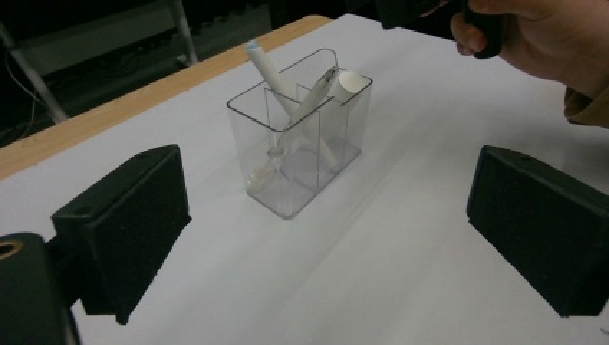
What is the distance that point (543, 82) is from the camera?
444 millimetres

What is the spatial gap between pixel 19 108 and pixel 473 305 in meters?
2.05

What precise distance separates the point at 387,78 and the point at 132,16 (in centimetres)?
160.2

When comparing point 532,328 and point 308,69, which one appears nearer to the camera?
point 532,328

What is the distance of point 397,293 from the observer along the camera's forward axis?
231 millimetres

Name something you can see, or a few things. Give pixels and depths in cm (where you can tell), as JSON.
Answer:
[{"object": "thin clear pen", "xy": [316, 89]}, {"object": "box", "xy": [302, 144], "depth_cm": 23.8}]

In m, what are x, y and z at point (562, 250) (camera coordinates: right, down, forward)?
(0.056, 0.017, 0.067)

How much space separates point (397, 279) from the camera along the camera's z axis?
9.41 inches

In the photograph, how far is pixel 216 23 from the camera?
8.128 ft

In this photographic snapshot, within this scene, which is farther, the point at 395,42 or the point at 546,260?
the point at 395,42

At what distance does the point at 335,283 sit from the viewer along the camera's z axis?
0.779 ft

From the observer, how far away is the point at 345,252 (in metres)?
0.26

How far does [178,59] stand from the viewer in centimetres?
193.2

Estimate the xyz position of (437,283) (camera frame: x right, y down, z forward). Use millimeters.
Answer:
(102, 85, 236)

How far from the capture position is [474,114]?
39.2cm

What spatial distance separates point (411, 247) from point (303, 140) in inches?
5.01

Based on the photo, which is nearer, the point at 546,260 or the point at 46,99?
the point at 546,260

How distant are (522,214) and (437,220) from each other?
215 mm
